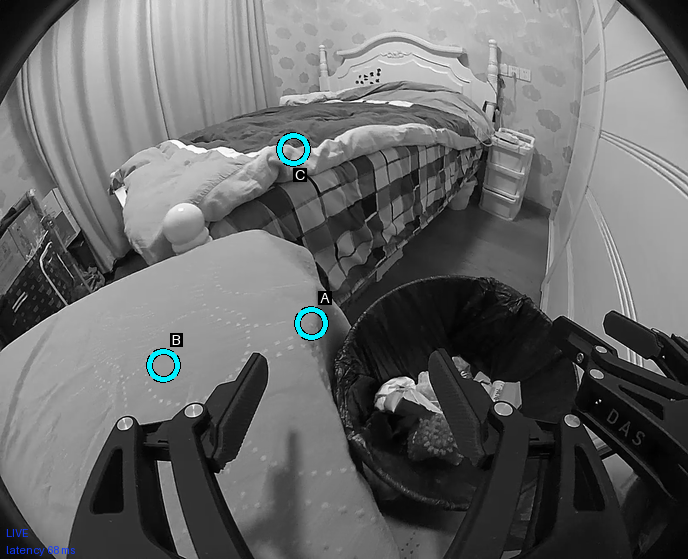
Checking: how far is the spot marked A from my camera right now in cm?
The distance between the lens and the spot marked A is 20.2 centimeters.

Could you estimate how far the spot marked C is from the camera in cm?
The camera sees the spot marked C at a depth of 43.0 centimeters.

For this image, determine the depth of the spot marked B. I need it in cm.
In camera coordinates, the spot marked B has a depth of 16.6 centimeters.

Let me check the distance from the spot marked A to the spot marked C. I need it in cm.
In the real scene, the spot marked A and the spot marked C are separated by 37.0 centimeters, point to point.

